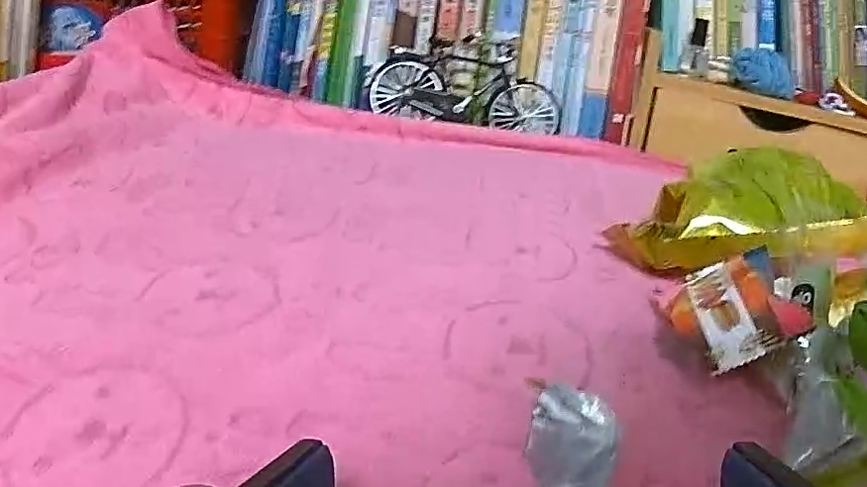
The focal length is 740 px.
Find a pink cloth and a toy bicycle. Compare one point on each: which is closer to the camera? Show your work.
Pink cloth: pixel (116, 276), depth ≈ 30.1 cm
Toy bicycle: pixel (468, 79), depth ≈ 67.7 cm
Compare the depths: 30.1 < 67.7
Answer: pink cloth
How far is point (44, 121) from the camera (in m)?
0.424
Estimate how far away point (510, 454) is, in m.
0.243
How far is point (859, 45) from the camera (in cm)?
69.9
